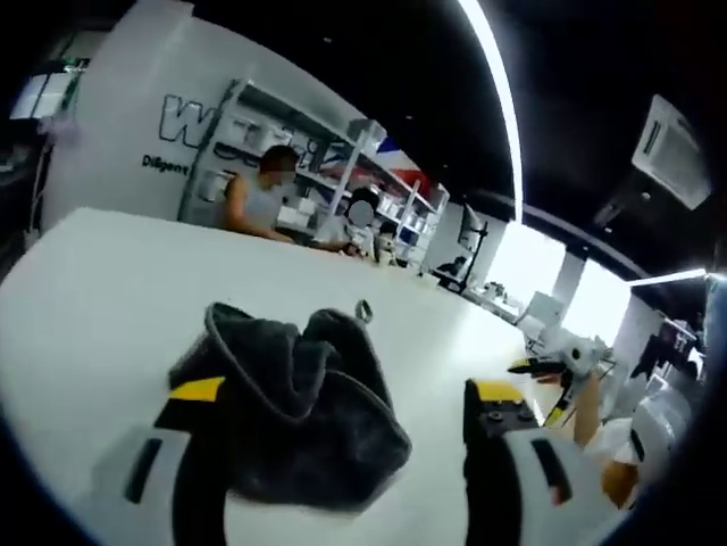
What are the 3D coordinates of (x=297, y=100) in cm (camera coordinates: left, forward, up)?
(68.6, 217.4, 197.5)

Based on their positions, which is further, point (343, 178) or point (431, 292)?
point (343, 178)

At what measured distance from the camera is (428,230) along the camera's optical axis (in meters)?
5.042

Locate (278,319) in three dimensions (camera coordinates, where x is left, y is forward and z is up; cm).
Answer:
(15.1, 44.2, -8.9)

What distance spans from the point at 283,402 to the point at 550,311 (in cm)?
606.6

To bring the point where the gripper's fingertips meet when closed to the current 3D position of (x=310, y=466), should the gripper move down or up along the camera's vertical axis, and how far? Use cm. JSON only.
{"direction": "down", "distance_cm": 11.0}

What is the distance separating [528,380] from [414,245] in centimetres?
444.7

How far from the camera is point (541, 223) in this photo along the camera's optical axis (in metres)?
4.372

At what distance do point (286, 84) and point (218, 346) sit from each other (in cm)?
292.4

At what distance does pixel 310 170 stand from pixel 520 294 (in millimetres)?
5123

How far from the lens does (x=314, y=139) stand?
8.521 feet

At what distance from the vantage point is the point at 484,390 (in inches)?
3.59

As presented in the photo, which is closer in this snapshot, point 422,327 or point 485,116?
point 422,327

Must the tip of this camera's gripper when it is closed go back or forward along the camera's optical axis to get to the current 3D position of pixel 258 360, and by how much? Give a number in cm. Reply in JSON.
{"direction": "forward", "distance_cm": 4.2}

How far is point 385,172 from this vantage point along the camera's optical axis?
121.73 inches

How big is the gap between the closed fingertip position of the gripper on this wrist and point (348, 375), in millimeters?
109

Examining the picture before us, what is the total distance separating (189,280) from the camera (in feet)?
1.349

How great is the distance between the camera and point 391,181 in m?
3.501

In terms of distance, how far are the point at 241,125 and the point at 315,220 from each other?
4.261ft

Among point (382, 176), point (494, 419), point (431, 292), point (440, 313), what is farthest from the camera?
point (382, 176)

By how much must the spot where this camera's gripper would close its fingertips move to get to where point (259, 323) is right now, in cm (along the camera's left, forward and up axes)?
(8.3, 7.1, 0.6)

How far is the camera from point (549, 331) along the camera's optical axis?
4071 mm

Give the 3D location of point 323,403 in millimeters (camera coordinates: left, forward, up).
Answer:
(31, 198, -121)

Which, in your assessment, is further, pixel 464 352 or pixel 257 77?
pixel 257 77

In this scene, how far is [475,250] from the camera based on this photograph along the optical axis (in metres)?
2.136

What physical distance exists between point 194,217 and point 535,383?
254.8 cm

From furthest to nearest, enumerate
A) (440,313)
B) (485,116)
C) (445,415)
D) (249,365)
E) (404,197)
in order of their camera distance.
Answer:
(404,197) → (485,116) → (440,313) → (445,415) → (249,365)
